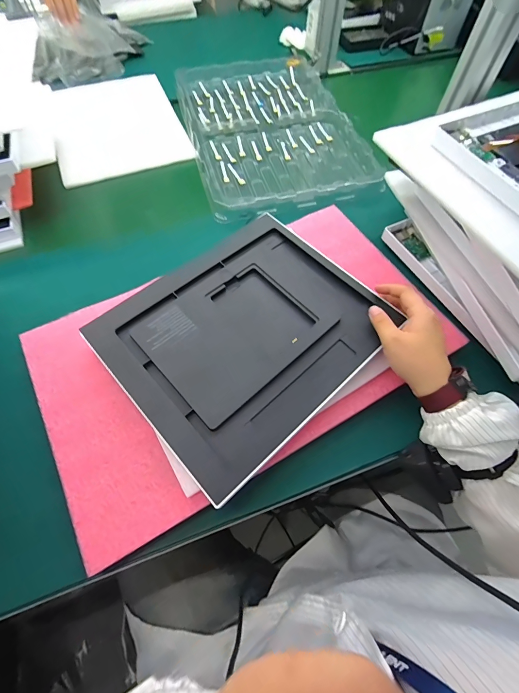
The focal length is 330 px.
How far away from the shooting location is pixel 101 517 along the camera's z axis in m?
0.326

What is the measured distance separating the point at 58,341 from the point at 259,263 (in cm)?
27.3

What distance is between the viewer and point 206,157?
589 mm

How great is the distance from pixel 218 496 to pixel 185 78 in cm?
83.8

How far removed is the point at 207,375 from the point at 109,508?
162 millimetres

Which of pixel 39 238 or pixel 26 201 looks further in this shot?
pixel 39 238

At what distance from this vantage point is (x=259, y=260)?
440 millimetres

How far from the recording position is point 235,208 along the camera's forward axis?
533 millimetres

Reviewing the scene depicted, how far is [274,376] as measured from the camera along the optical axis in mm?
374

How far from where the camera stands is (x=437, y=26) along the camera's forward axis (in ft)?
2.559

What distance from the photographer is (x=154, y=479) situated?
13.51 inches

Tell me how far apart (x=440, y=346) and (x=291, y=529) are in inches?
28.52

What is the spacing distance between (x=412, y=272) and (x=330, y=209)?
0.528ft

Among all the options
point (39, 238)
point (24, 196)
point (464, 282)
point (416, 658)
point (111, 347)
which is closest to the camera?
point (416, 658)

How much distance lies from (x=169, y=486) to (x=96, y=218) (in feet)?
1.771

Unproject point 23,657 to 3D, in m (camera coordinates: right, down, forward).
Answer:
(-0.589, 0.772, 0.821)

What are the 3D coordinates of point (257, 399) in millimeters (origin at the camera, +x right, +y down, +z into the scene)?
(-2, 58, 365)

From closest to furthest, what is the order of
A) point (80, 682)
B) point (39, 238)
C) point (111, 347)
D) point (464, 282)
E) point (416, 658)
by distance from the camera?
point (416, 658) < point (111, 347) < point (464, 282) < point (39, 238) < point (80, 682)

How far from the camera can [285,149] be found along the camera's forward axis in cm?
63.2

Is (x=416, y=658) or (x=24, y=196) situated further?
(x=24, y=196)

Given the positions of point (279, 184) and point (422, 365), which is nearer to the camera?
point (422, 365)

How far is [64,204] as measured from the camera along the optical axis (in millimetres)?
597

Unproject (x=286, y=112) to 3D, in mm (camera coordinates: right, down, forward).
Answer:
(56, -494, 700)
